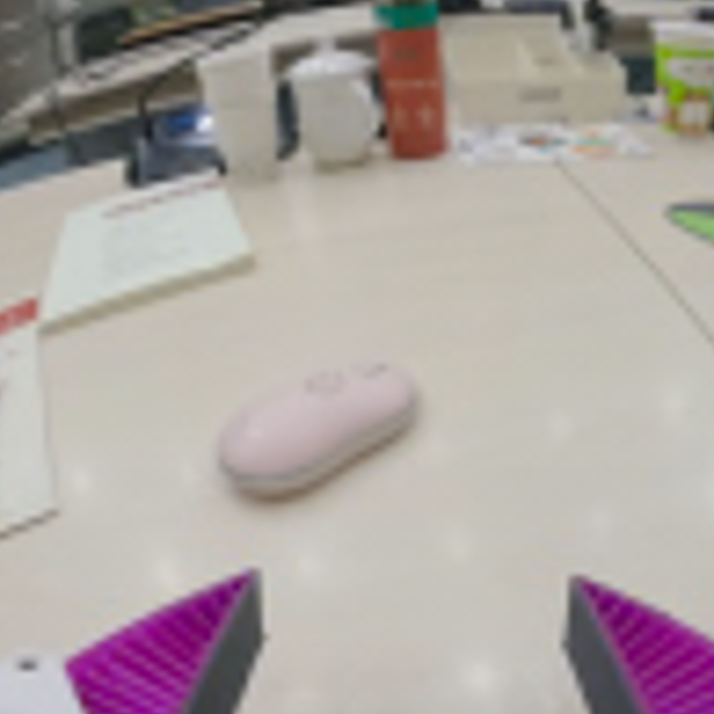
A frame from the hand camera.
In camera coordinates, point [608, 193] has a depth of 524 millimeters.
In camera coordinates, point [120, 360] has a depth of 411 millimeters.
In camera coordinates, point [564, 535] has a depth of 253 millimeters.
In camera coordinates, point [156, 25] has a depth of 3177 millimeters.
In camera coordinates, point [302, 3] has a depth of 2600 millimeters.
